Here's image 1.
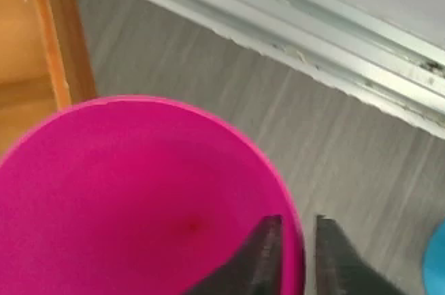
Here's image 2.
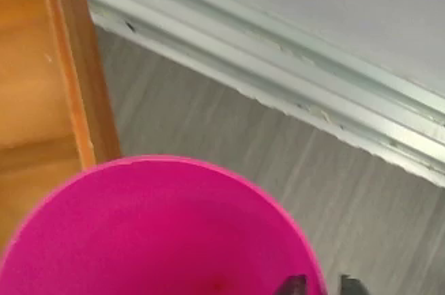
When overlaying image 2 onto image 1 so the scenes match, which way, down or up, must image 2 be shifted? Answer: up
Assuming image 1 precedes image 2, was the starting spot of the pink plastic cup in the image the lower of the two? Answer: no
